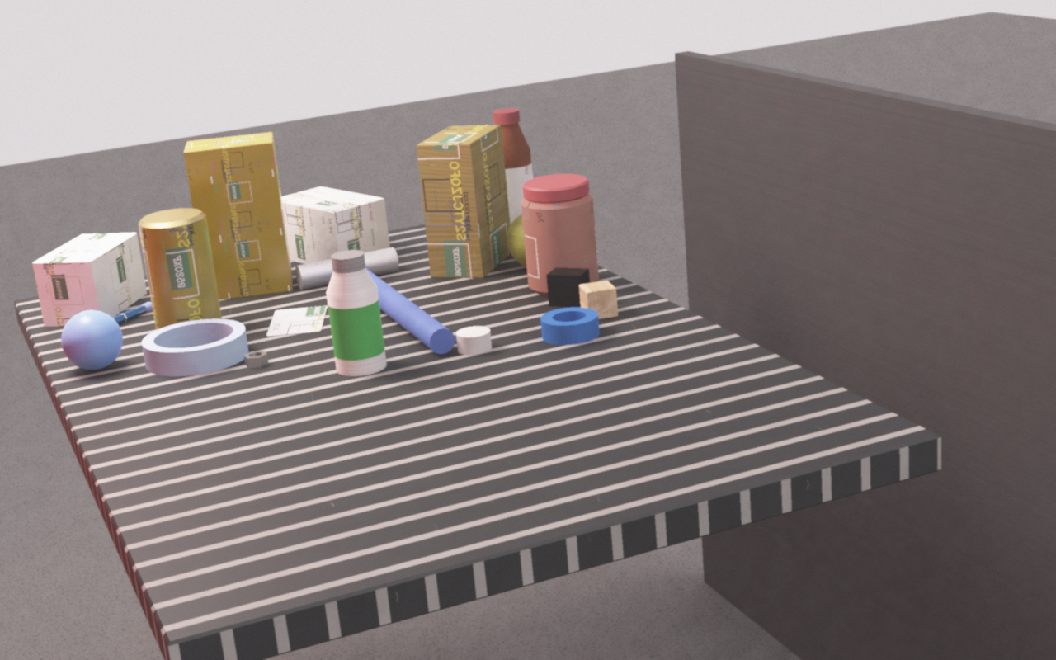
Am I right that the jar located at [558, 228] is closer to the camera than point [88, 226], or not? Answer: yes
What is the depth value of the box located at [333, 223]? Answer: around 1.74 metres
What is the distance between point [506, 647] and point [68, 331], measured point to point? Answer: around 0.89 metres
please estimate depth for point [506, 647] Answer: around 2.14 metres
